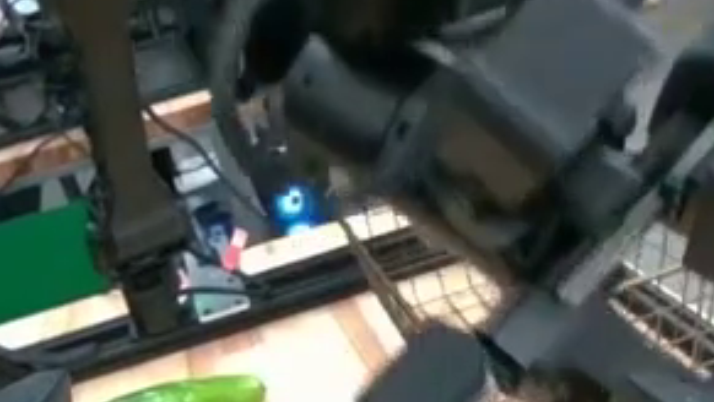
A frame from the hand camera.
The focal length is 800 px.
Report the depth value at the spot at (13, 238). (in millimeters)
Measured from the camera, the spot at (13, 238) is 1579 millimeters away.

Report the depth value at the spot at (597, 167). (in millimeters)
Measured from the camera, the spot at (597, 167) is 236 millimeters away.

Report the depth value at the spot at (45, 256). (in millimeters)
Measured from the camera, the spot at (45, 256) is 1590 millimeters away.

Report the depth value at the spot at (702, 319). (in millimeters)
Measured from the camera, the spot at (702, 319) is 581 millimeters away.

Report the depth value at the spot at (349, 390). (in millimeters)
Measured from the camera, the spot at (349, 390) is 615 millimeters away.

